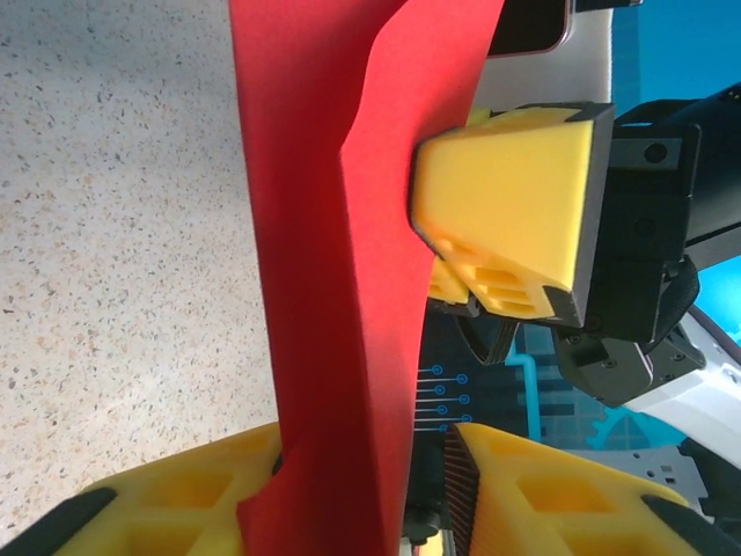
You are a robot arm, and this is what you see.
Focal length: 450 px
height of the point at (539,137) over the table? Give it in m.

0.209

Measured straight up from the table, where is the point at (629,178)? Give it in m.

0.242

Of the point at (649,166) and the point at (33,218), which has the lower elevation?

point at (33,218)

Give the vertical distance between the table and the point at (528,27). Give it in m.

0.216

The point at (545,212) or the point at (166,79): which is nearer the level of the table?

point at (166,79)

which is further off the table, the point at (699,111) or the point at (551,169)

point at (699,111)

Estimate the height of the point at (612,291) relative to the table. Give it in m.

0.232

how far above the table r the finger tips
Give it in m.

0.171

